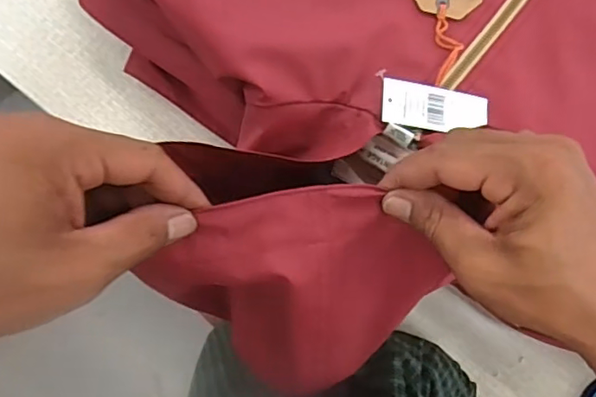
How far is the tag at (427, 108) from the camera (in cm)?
39.3
